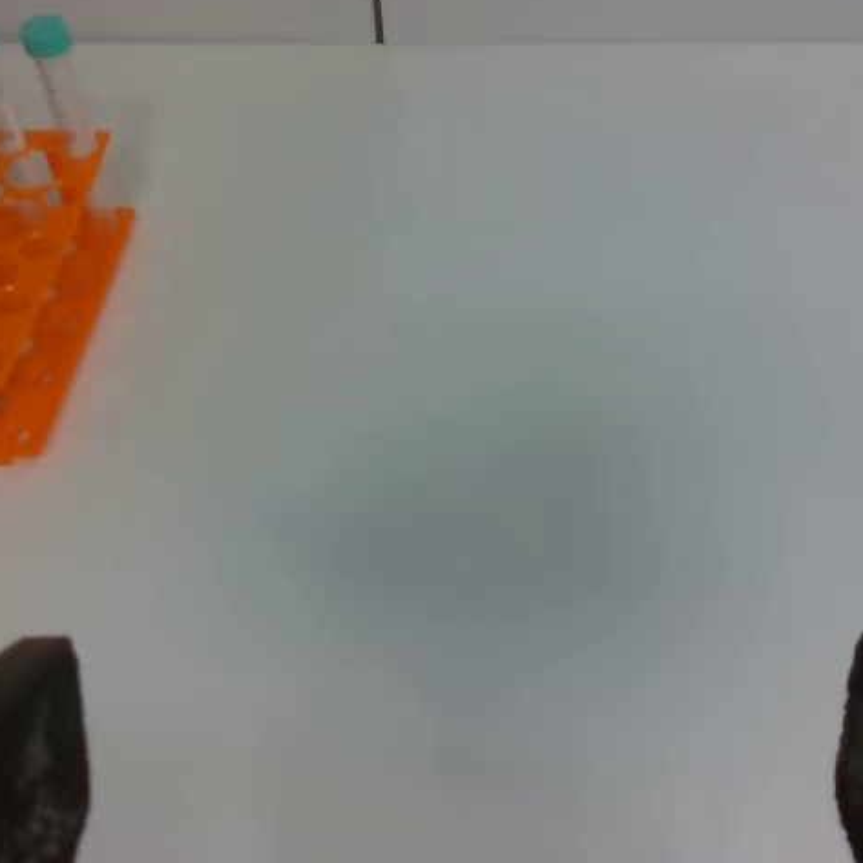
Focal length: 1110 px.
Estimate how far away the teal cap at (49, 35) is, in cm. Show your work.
Physical size: about 2.1 cm
Edge pixels: (23, 41), (69, 32)
Size in pixels = sqrt((69 - 23)^2 + (41 - 32)^2) = 47 px
Depth = focal length * physical size / size in pixels = 1110 * 2.1 / 47 = 49.6 cm
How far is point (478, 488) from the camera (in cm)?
46.7
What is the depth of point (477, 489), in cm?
46.7
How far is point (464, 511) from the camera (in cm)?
45.9
